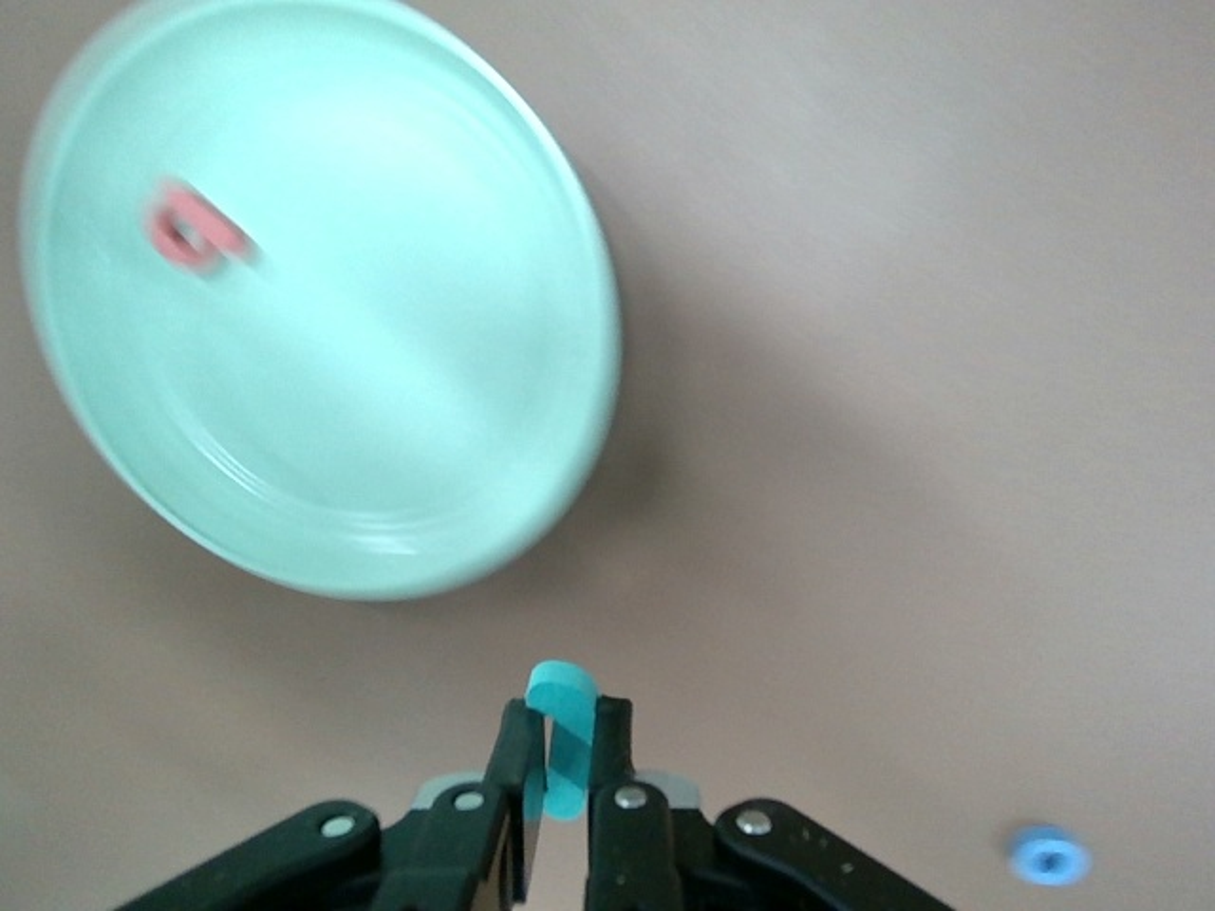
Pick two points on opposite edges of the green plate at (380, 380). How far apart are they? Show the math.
Physical span ≈ 20.0 cm
Opposite edges: (29, 299), (616, 299)
Span in the image = 616 − 29 = 587 px
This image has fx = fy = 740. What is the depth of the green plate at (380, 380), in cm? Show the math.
Depth = focal length × physical span ÷ span in the image = 740 × 20.0 ÷ 587 = 25.2 cm
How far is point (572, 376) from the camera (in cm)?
25.1
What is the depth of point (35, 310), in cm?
27.8
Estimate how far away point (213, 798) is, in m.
0.35
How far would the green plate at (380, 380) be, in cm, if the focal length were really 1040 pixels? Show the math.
Depth = focal length × physical span ÷ span in the image = 1040 × 20.0 ÷ 587 = 35.4 cm
